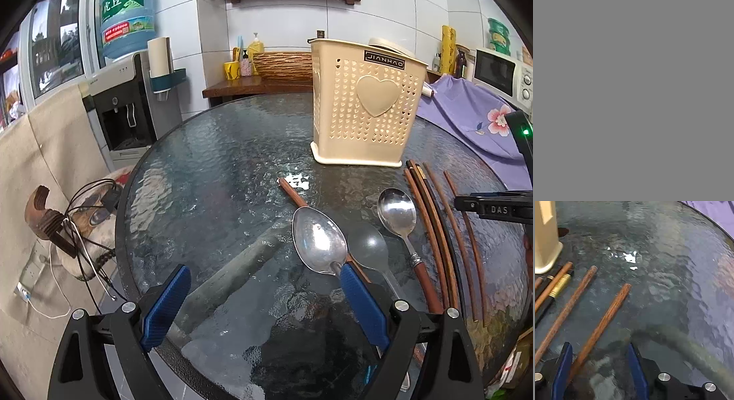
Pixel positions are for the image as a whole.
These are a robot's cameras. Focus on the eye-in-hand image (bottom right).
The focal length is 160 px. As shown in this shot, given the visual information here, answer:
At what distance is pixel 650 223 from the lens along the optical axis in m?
0.275

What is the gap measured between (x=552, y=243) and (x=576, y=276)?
0.173 ft

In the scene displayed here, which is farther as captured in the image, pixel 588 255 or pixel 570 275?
pixel 588 255

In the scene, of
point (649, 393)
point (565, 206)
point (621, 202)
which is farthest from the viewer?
point (621, 202)

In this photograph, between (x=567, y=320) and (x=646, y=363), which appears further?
(x=567, y=320)

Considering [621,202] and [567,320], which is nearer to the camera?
[567,320]

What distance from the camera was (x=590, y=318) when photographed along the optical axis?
142 mm

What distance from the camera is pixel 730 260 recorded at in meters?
0.263

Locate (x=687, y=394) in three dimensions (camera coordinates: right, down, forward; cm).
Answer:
(2.9, 4.6, 6.8)

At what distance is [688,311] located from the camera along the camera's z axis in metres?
0.169

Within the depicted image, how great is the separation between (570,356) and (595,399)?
0.040m

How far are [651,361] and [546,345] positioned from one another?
88 mm

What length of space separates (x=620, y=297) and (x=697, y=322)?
0.284 ft

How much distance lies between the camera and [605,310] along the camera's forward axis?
0.150 metres

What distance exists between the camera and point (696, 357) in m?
0.139

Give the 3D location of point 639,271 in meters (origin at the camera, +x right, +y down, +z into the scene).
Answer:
(0.007, -0.034, 0.190)

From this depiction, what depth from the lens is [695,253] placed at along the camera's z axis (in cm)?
24.1

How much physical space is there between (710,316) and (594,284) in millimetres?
136

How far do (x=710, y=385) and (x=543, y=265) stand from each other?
18.9 cm

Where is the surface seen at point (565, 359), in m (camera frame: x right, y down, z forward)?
(-0.040, 0.036, 0.087)

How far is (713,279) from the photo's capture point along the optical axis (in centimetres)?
21.2

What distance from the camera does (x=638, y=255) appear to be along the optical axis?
0.208 metres

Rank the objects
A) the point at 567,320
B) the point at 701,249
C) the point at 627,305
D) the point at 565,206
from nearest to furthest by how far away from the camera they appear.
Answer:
the point at 567,320 < the point at 627,305 < the point at 701,249 < the point at 565,206
